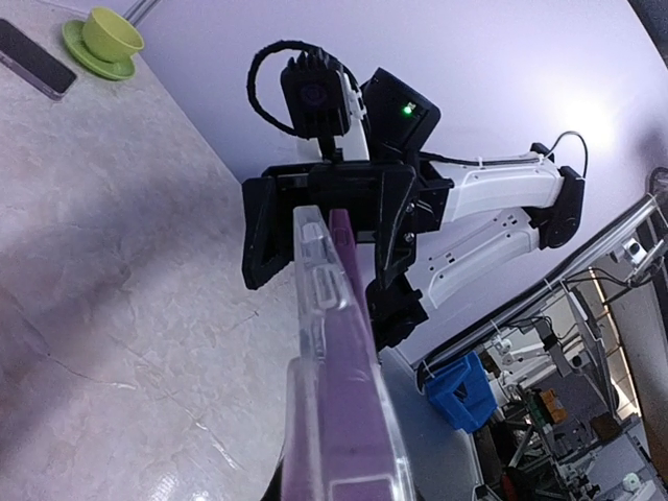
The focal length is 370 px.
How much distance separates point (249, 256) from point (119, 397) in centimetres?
14.5

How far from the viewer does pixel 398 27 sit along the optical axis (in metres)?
0.598

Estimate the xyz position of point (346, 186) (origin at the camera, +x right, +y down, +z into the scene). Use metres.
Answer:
(0.007, -0.040, 0.228)

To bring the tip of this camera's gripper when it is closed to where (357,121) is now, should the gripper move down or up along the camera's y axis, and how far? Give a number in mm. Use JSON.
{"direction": "up", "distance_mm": 138}

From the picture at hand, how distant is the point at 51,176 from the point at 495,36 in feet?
2.411

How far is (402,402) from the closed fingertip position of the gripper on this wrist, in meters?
0.580

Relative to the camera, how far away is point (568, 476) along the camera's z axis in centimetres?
236.7

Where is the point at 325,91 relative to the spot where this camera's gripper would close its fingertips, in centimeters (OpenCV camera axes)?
(-0.7, -14.1, 10.2)

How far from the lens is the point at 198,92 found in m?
0.671

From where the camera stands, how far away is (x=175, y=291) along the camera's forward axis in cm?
33.5

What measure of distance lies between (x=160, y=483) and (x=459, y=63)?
0.744 metres

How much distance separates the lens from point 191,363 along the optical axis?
29.4 centimetres

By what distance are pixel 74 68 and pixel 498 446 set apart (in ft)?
14.616

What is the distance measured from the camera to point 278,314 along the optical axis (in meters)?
0.474

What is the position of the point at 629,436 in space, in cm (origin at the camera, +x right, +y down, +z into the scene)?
(274.3, 172.8, 234.5)

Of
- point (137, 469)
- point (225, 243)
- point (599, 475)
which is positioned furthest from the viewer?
point (599, 475)

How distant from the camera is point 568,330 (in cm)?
71.4

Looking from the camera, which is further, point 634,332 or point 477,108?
point 634,332

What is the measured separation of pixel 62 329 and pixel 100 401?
0.186ft

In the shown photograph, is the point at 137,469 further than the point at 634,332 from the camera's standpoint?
No

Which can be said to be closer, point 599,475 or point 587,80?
point 587,80

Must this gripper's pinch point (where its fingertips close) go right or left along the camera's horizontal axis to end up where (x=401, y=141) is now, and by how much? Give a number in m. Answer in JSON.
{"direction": "right", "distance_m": 0.054}

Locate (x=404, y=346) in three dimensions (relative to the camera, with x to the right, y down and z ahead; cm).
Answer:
(15.3, 21.0, 79.0)

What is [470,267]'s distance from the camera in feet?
1.794

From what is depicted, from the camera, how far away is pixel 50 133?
0.285 meters

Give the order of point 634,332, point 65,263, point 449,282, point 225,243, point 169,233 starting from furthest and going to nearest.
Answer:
point 634,332 > point 449,282 > point 225,243 > point 169,233 > point 65,263

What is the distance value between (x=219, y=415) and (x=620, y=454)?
389.3 cm
